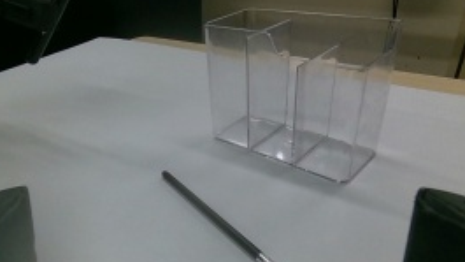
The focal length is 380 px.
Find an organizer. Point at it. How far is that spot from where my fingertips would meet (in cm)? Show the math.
Where the fingertips would meet: at (213, 195), depth ≈ 11.2 cm
Organizer: at (300, 64), depth ≈ 24.2 cm
Forward = object depth − fingertip depth = 24.2 − 11.2 = 13.0 cm
Right of the fingertips ≈ 6.6 cm
Down from the fingertips ≈ -7.6 cm
Total distance = √(forward² + right² + down²) = √(13.0² + 6.6² + (-7.6)²) = 16.4 cm
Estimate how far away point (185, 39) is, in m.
1.414
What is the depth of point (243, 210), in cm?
26.0
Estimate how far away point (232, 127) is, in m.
0.322
